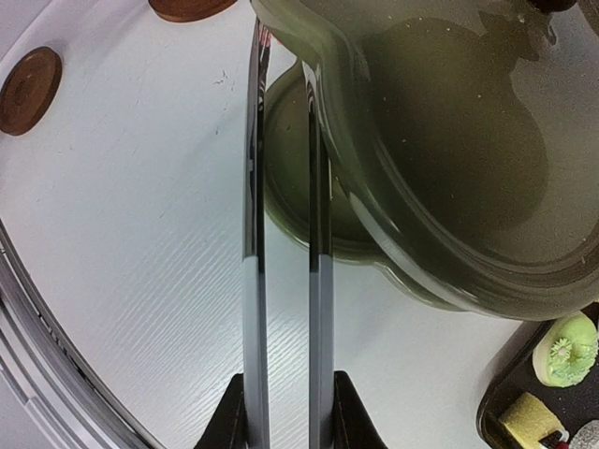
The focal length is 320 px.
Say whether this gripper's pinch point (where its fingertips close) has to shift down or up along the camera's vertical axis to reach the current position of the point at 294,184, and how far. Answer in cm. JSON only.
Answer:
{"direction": "up", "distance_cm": 8.0}

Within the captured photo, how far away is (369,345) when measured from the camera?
0.727ft

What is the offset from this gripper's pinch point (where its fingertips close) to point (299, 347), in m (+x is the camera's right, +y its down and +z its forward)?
(0.006, 0.038, 0.132)

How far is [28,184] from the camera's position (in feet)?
0.837

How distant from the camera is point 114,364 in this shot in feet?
0.770

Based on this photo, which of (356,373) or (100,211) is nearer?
(356,373)

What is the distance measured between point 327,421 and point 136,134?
0.263m

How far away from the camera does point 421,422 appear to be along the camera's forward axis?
0.697ft

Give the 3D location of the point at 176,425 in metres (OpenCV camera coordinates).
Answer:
(-0.100, 0.172, 0.227)

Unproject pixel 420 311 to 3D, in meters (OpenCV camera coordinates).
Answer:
(0.095, 0.064, 0.221)

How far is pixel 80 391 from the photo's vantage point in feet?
0.759

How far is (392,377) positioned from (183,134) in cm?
25.2

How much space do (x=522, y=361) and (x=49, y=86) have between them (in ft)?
1.667

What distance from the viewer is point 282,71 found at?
0.794 feet

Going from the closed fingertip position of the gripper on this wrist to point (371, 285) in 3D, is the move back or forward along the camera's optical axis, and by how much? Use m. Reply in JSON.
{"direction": "forward", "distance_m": 0.132}

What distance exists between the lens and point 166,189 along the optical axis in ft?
0.792

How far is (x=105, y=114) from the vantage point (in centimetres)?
25.3

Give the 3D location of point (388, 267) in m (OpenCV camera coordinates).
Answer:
(0.069, 0.031, 0.224)

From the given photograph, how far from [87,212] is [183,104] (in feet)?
0.421

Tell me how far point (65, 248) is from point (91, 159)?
0.085 meters

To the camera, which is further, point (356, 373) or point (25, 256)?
point (25, 256)

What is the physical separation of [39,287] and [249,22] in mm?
323

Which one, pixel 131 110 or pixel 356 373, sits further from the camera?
pixel 131 110

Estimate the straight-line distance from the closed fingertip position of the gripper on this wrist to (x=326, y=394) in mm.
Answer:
25

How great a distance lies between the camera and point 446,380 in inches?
8.43
